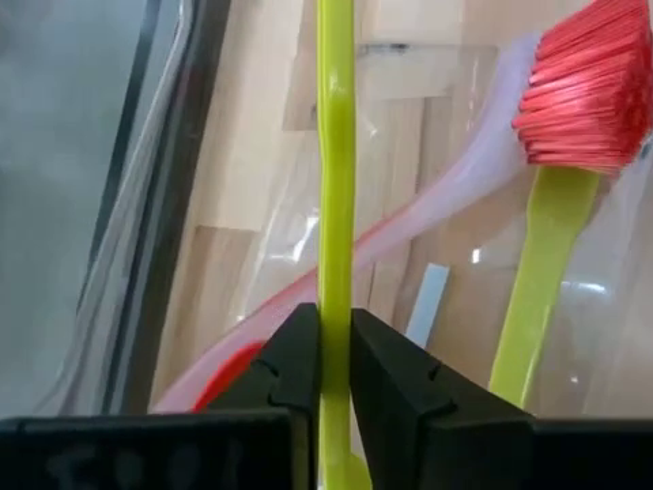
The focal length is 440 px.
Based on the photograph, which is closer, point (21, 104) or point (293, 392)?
point (293, 392)

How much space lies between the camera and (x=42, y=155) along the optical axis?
70.74 inches

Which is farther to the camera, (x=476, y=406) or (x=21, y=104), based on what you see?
(x=21, y=104)

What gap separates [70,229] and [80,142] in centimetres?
37.0

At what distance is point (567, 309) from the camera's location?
0.188m

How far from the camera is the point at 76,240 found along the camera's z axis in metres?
1.570

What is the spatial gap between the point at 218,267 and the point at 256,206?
0.046 metres

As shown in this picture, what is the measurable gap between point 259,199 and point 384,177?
8.2cm

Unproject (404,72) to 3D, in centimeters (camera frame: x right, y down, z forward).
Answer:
(4.3, -9.5, 24.6)

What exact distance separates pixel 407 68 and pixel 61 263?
1692 millimetres

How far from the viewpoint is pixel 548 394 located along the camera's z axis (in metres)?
0.186

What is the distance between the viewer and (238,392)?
0.063 metres

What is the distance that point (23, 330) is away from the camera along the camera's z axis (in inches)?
62.03

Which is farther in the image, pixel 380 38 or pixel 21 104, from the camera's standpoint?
pixel 21 104

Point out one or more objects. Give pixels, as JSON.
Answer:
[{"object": "thin yellow-green brush", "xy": [335, 191]}, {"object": "pink brush", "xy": [431, 211]}]

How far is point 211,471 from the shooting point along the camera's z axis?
0.036 meters

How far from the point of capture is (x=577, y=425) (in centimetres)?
3.7

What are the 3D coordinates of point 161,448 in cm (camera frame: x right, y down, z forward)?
(-1.3, 1.7, 3.5)
